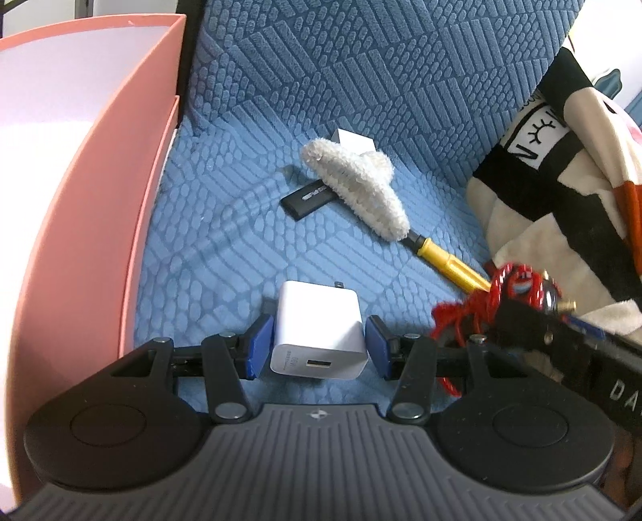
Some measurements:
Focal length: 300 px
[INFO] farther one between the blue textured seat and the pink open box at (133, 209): The blue textured seat.
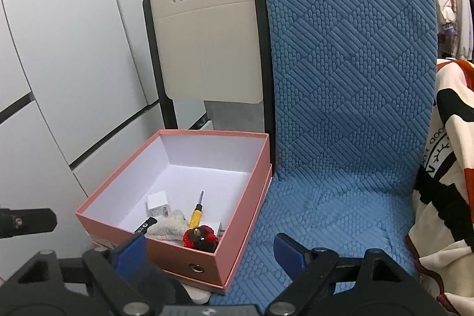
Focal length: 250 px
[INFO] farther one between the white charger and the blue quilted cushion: The white charger.
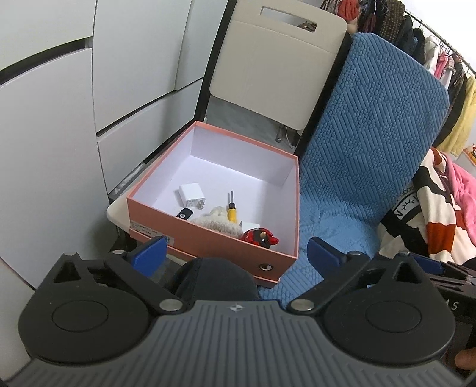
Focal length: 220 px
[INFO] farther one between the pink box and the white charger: The white charger.
